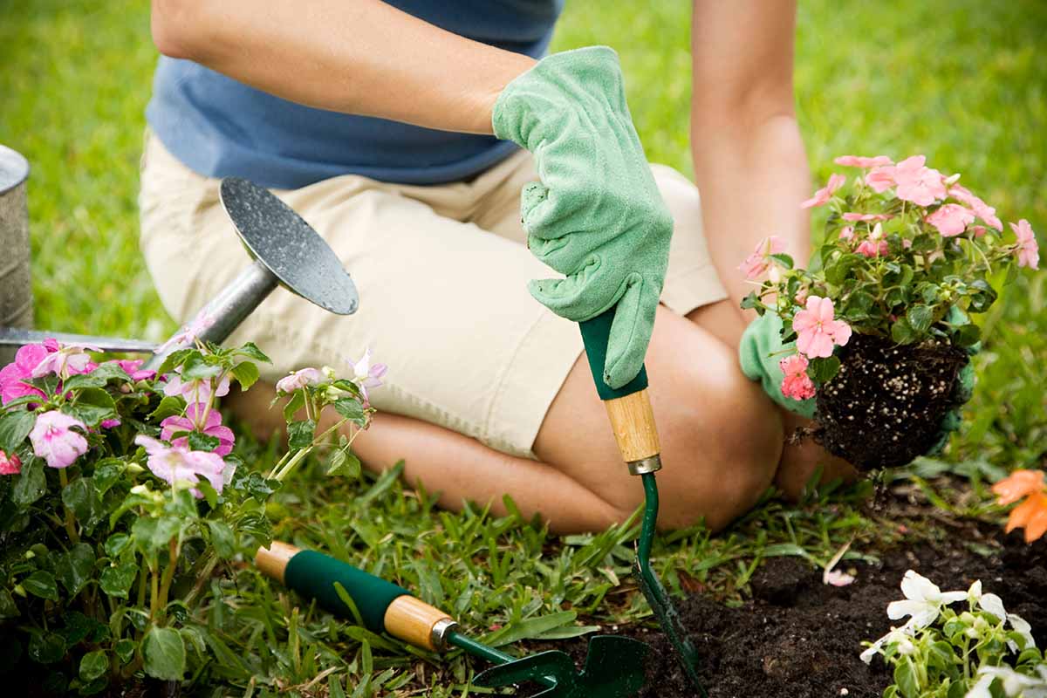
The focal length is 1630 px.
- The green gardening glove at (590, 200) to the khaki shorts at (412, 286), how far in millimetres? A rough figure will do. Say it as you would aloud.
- Two hundred thirty-two millimetres.
